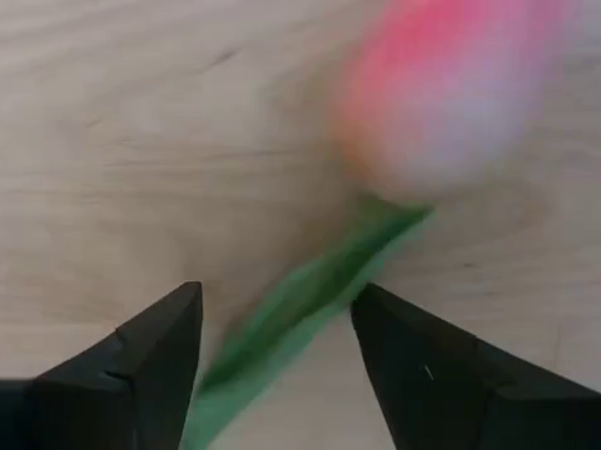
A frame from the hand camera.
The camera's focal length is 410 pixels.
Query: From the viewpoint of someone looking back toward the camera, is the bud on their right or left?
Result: left
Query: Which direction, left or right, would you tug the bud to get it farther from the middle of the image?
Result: right
